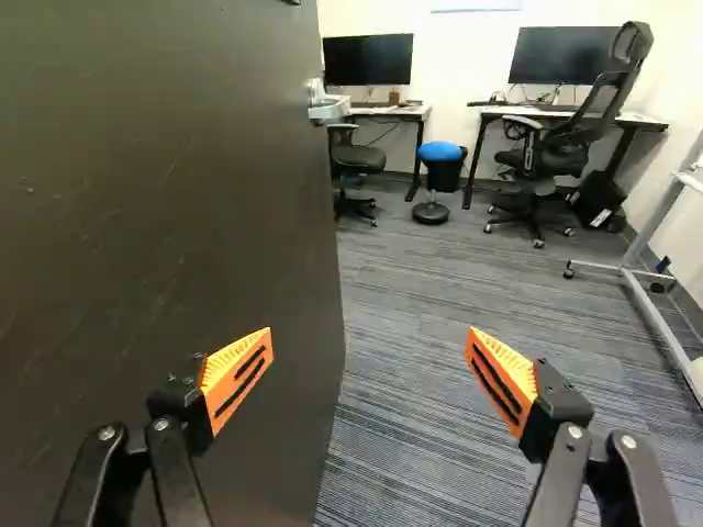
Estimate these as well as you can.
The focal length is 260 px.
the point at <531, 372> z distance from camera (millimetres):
132
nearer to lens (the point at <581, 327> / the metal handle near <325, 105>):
metal handle near <325, 105>
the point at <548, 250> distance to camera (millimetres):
1861
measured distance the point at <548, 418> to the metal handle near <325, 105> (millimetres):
535
